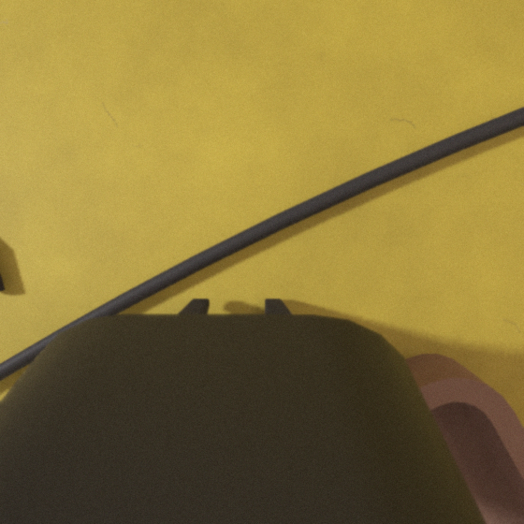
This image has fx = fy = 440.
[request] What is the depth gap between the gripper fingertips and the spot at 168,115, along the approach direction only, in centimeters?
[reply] roughly 3.4 cm
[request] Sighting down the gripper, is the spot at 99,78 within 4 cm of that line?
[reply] no
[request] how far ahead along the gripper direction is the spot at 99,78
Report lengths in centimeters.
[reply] roughly 4.4 cm
